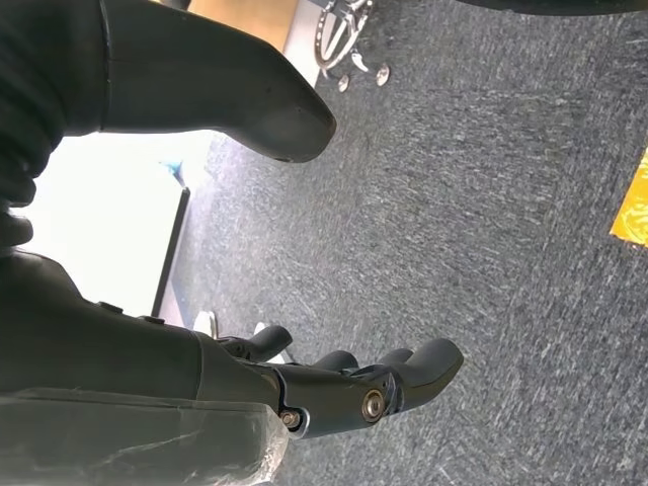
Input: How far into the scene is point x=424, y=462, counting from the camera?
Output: 793 mm
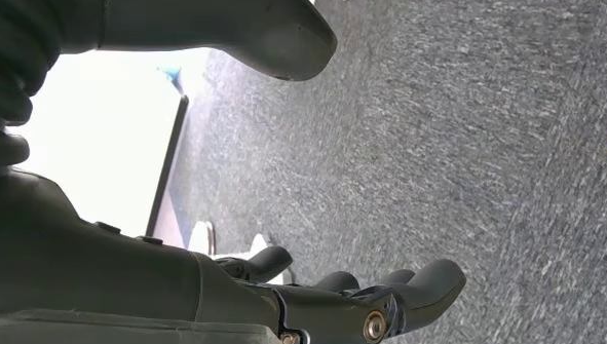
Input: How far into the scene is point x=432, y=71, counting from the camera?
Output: 908 mm
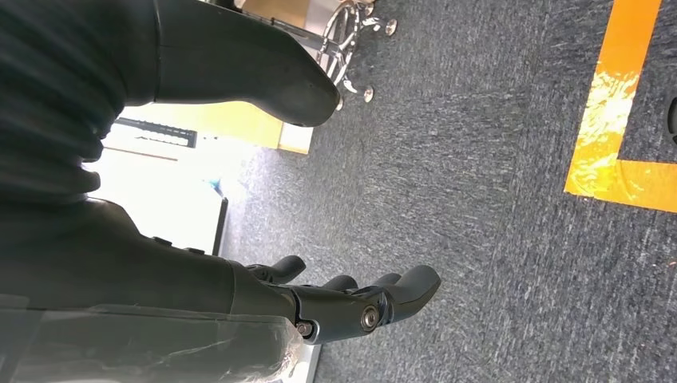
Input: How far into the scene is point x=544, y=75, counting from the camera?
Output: 635 mm
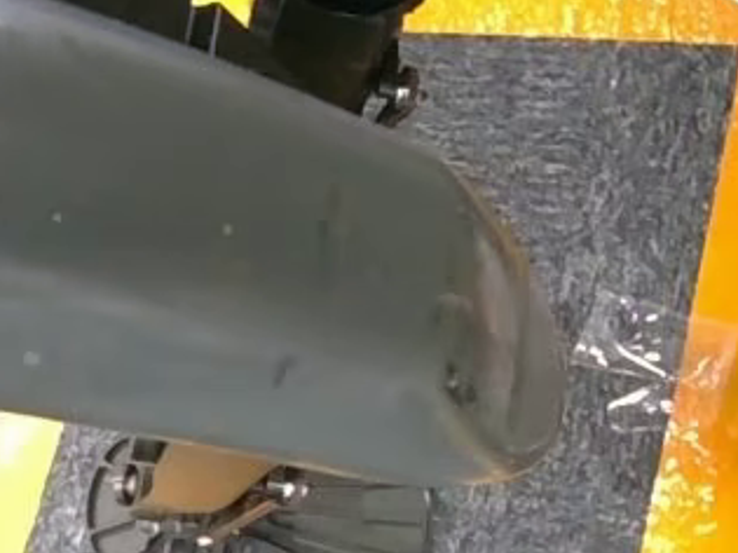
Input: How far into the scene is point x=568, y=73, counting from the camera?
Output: 842 mm
